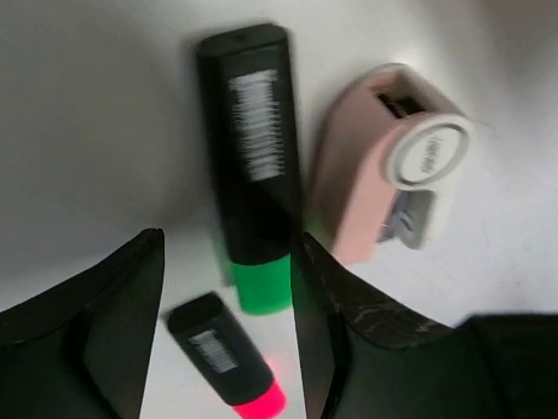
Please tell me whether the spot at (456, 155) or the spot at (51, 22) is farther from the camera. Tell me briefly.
That would be the spot at (456, 155).
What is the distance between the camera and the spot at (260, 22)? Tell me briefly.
The spot at (260, 22) sits about 11.4 centimeters away.
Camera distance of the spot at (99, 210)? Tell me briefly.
13.6 centimeters from the camera.
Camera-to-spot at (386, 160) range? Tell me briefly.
It's about 12.8 centimeters away.
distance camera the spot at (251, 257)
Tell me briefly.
That's 15.0 centimeters.
